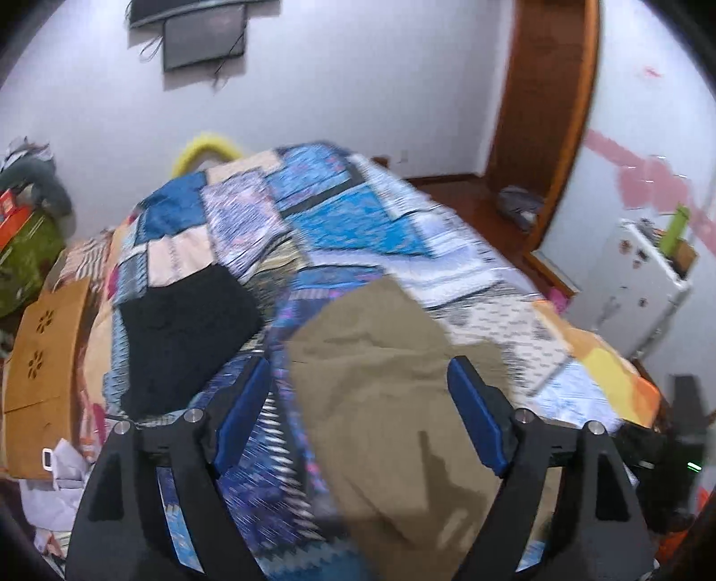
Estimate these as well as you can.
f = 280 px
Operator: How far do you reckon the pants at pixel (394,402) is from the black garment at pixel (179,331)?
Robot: About 35.5 centimetres.
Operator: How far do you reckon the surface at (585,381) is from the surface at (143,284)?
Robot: About 77.7 centimetres.
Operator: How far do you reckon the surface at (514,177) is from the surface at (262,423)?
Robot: About 235.4 centimetres.
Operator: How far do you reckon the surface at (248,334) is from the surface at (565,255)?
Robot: About 148.8 centimetres.
